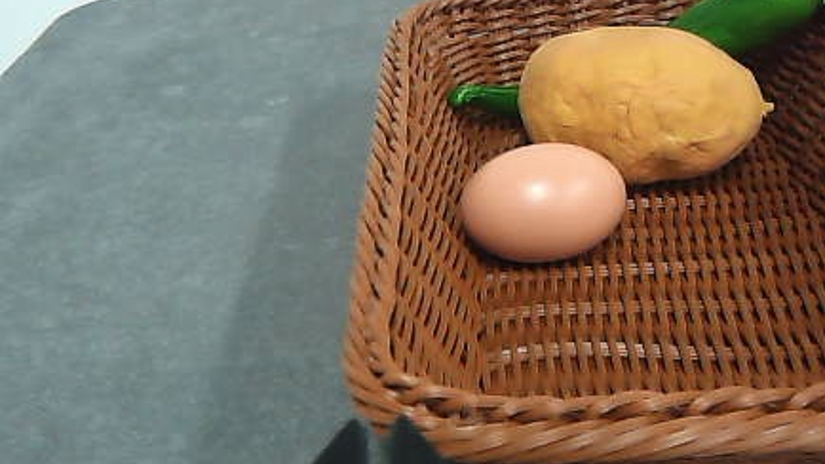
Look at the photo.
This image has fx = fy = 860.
Which one is more in the foreground, the green chili pepper or the brown wicker basket? the brown wicker basket
Could you tell me the width of the pale pink egg-shaped fruit located at <546, 200>? Give it in centimetres. 6 centimetres
